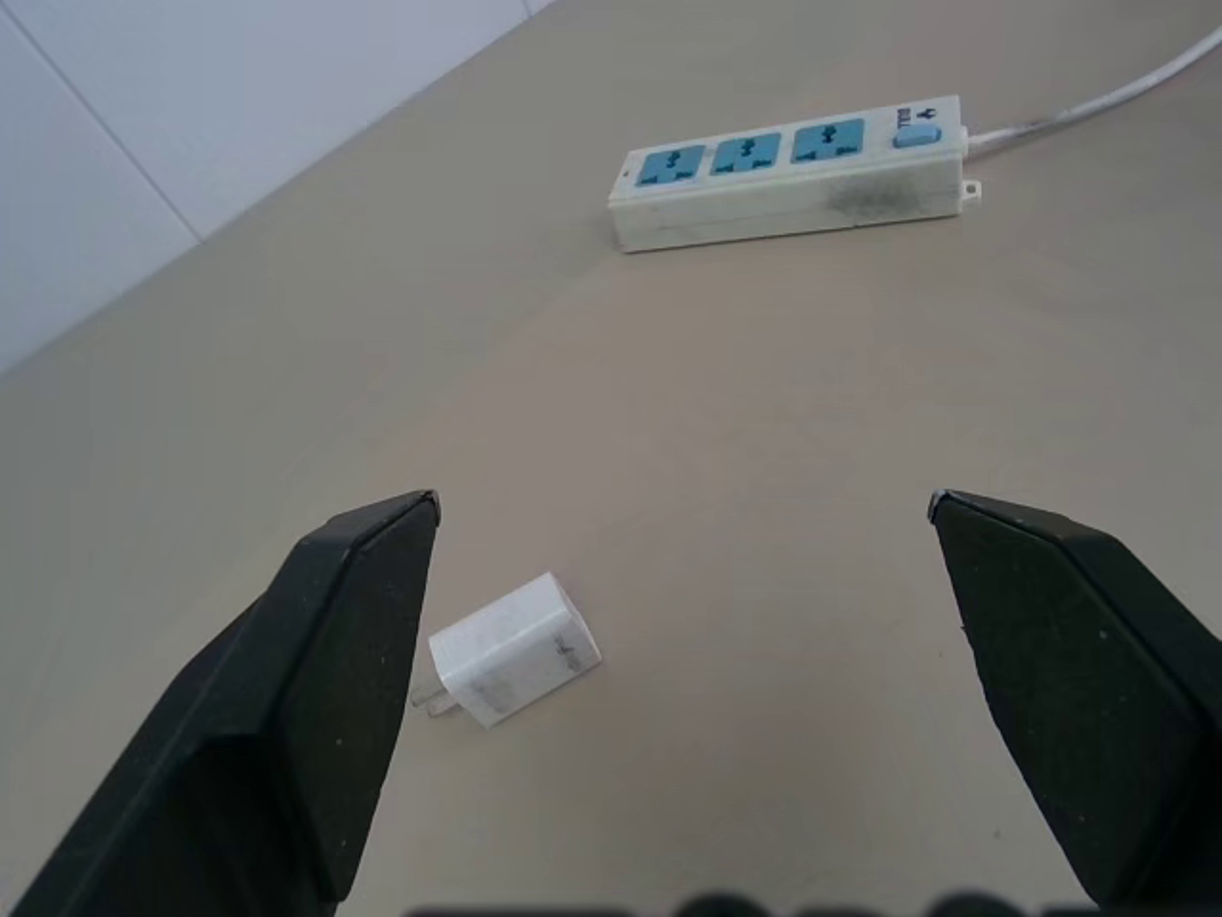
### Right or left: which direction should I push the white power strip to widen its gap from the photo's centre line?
right

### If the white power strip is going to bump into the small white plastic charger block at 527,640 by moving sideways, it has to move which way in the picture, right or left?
left

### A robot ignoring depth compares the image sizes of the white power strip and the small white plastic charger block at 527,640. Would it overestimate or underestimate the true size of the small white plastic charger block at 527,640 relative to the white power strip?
overestimate

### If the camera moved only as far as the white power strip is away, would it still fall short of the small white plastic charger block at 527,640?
no

